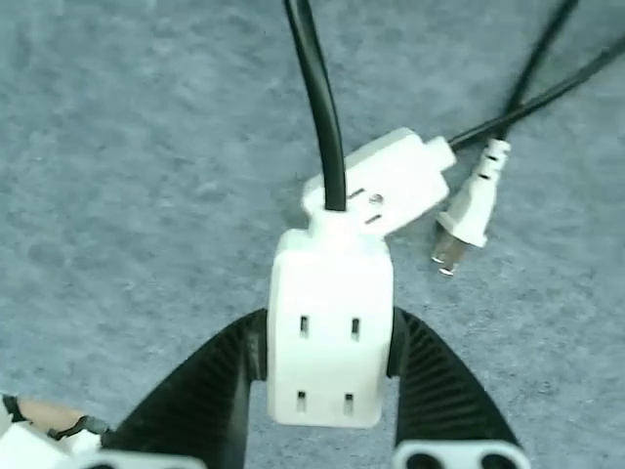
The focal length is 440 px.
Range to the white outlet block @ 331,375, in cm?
11.4 centimeters

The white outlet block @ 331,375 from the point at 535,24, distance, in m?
0.141 meters

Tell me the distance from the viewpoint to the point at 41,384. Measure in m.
0.236 meters

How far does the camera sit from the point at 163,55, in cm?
16.3 centimeters

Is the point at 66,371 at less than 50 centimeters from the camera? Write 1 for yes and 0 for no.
1

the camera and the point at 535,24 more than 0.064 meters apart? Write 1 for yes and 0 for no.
1

